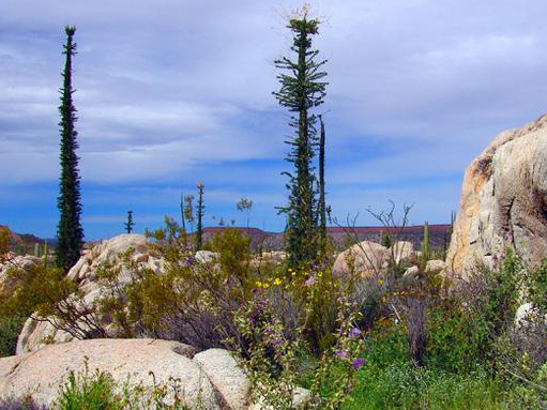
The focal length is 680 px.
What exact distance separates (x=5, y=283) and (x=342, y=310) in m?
11.5

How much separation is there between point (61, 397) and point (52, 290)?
4.56 metres

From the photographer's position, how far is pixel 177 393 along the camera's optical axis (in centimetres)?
683

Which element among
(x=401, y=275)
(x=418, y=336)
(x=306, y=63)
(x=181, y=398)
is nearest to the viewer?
(x=181, y=398)

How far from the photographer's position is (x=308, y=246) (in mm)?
19594

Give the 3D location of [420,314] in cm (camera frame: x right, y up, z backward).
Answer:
(195, -145, -889)

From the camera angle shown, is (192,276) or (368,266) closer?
(192,276)

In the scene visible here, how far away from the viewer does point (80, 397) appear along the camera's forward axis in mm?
6247

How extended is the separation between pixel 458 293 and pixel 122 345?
5010mm

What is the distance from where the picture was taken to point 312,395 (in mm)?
5364

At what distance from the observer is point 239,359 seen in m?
5.70

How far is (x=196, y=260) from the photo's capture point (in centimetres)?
1062

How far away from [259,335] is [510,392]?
123 inches

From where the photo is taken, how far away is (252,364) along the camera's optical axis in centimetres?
543

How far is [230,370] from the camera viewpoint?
7733 millimetres

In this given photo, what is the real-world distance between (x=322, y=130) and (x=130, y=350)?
1975 centimetres

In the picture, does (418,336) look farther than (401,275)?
No

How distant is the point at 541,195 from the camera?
11795 millimetres

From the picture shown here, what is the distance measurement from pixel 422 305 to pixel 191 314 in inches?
133

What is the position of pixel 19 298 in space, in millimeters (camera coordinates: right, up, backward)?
(-4125, -1521, -11330)

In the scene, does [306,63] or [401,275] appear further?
[306,63]

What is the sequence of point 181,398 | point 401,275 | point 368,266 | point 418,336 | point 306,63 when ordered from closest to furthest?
point 181,398
point 418,336
point 401,275
point 368,266
point 306,63

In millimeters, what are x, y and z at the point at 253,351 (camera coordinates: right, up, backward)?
(-166, -1217, -5638)
